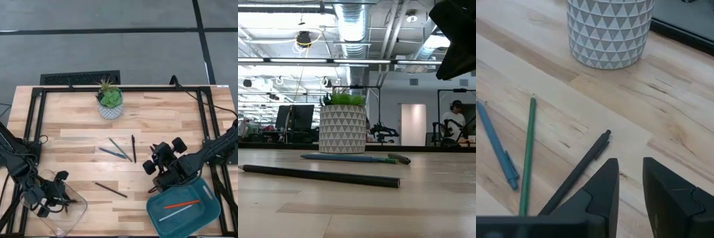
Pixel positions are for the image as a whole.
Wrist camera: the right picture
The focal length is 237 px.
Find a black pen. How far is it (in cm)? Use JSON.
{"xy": [578, 174], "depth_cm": 25.7}
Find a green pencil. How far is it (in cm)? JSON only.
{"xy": [526, 157], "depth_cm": 27.0}
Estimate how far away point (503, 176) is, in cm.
25.6
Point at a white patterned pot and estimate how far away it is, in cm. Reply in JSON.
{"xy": [609, 26], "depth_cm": 32.2}
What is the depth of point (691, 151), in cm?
29.4
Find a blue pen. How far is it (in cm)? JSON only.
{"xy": [497, 145], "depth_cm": 27.5}
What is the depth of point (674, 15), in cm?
243.7
